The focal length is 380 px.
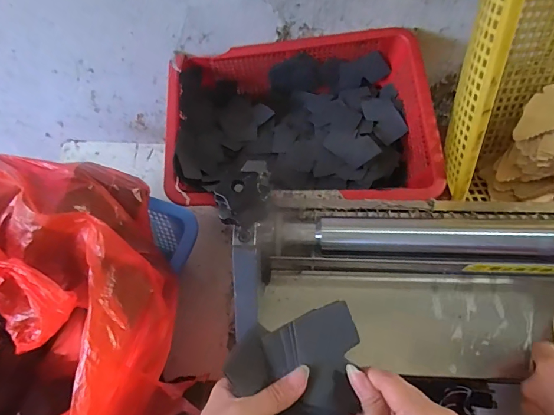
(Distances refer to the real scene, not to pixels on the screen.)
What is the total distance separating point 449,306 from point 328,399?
0.17m

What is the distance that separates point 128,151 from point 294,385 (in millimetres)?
575

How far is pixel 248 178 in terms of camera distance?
0.30m

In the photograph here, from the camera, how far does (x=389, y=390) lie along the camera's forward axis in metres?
0.28

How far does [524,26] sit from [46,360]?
75.5cm

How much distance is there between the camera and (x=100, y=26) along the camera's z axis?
57.8 cm

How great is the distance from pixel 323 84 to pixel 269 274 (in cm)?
42.4

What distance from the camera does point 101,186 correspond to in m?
0.44

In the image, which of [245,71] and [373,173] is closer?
[373,173]

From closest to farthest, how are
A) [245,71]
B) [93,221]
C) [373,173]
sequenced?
[93,221] < [373,173] < [245,71]

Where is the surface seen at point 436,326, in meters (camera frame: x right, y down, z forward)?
(0.158, 0.118, 0.376)

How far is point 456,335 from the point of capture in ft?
1.22

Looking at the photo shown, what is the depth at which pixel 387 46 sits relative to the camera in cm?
63.5

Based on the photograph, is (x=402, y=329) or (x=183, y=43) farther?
(x=183, y=43)

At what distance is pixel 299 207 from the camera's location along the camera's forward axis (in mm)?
481

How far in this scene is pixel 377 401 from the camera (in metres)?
0.28

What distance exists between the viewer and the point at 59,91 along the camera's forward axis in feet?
2.32

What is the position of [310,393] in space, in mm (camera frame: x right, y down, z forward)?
(26, 147, 299)

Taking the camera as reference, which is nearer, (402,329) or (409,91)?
(402,329)

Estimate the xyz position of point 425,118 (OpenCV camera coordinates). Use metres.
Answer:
(0.221, -0.134, 0.567)

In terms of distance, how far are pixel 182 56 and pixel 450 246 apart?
0.52 metres

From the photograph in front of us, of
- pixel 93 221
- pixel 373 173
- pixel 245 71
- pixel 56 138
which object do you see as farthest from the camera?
pixel 56 138

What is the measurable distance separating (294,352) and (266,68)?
500mm
